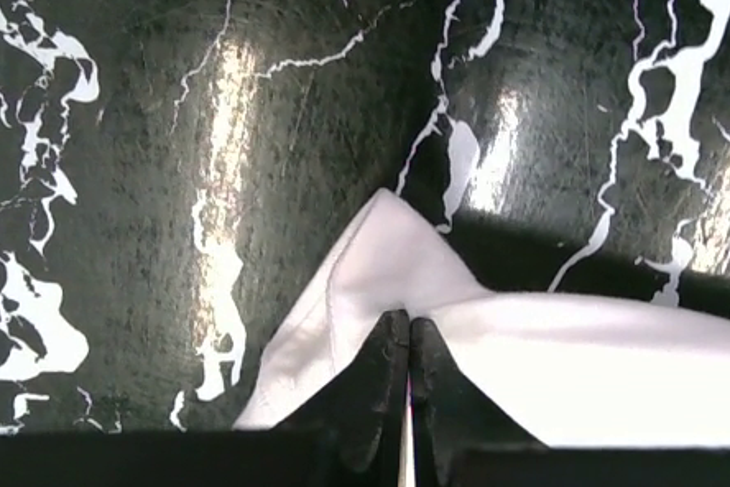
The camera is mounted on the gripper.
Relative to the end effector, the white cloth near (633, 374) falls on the right.
